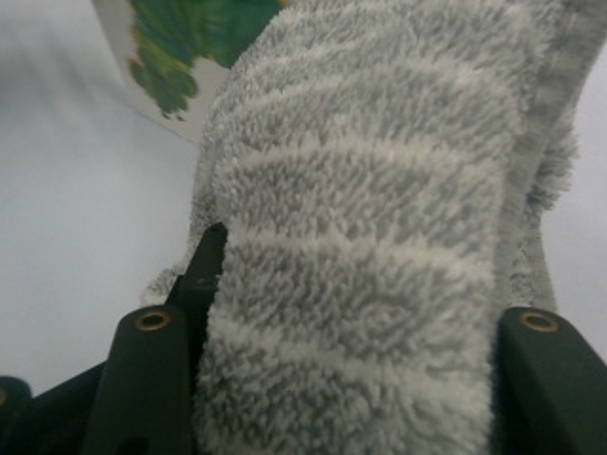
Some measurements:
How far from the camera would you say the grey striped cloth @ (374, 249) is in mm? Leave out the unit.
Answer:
63
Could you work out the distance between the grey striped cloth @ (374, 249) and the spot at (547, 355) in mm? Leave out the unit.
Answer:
31
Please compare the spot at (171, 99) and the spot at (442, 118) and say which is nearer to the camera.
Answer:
spot at (442, 118)
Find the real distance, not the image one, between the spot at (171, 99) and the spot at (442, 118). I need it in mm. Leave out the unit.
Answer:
196
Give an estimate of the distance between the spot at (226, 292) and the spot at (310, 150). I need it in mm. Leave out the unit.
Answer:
30
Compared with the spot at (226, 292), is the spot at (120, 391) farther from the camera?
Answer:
No.
